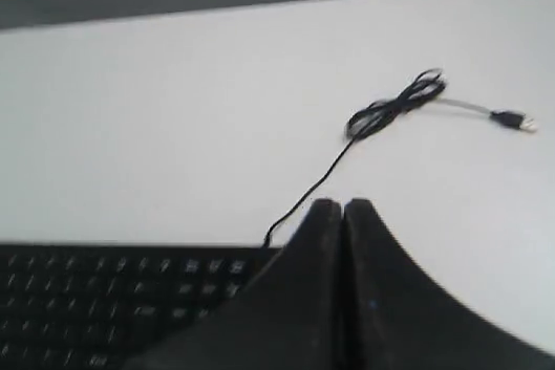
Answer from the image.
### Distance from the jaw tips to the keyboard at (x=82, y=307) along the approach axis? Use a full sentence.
The keyboard at (x=82, y=307) lies ahead of the gripper tips, along the gripper axis, by 9.1 in.

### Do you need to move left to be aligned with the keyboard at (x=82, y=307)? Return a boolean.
True

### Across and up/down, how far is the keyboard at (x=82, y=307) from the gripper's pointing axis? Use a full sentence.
The in-plane displacement from the gripper axis to the keyboard at (x=82, y=307) amounts to 7.7 in left and 8.1 in down.

